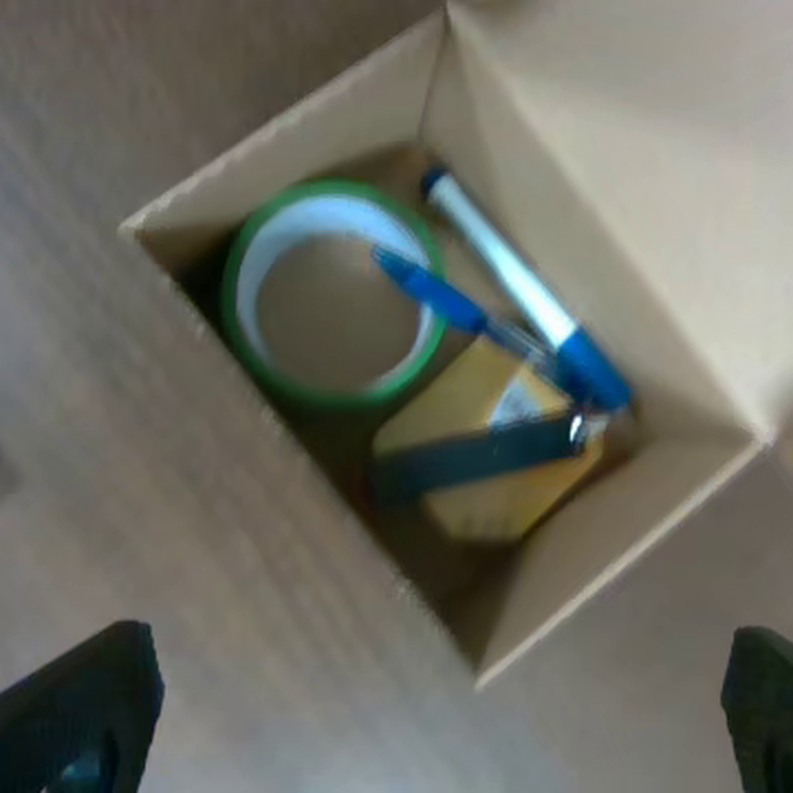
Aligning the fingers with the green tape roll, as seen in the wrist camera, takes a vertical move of 2 centimetres up.
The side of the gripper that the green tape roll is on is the left.
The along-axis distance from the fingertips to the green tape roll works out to 23 centimetres.
